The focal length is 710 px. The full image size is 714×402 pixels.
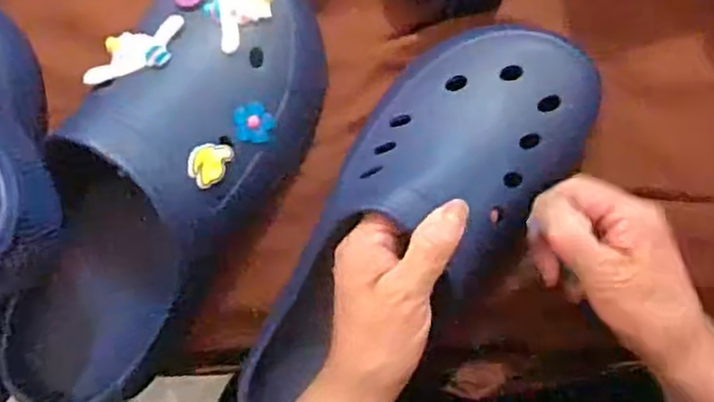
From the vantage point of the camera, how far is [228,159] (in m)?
0.426

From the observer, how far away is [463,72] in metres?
0.418

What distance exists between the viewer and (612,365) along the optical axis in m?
0.446

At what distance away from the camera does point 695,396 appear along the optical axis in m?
0.357

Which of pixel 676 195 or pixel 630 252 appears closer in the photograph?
pixel 630 252

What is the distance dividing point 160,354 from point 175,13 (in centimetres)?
20.8

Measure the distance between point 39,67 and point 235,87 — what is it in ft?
0.527

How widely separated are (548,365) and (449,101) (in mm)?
185

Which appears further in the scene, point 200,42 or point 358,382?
point 200,42

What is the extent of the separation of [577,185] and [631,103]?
5.91 inches

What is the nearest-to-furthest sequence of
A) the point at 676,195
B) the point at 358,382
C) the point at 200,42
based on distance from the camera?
1. the point at 358,382
2. the point at 200,42
3. the point at 676,195

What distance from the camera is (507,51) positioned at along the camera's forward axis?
41.9cm

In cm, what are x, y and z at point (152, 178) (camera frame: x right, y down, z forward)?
(-10.8, -1.2, 39.6)

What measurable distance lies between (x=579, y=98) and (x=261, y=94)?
19.4 cm

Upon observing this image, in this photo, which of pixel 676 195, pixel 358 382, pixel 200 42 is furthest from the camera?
pixel 676 195

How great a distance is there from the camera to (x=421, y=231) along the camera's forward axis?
1.185 ft

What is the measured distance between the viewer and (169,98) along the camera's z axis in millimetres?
423

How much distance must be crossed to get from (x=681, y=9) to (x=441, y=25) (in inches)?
6.58

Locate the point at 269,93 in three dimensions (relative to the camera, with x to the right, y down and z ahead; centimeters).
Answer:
(-5.3, -6.7, 44.7)

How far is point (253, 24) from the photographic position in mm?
447

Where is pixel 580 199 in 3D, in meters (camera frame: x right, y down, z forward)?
(0.123, -0.001, 0.379)

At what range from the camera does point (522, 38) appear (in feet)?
1.383

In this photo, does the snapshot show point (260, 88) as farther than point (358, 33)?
No
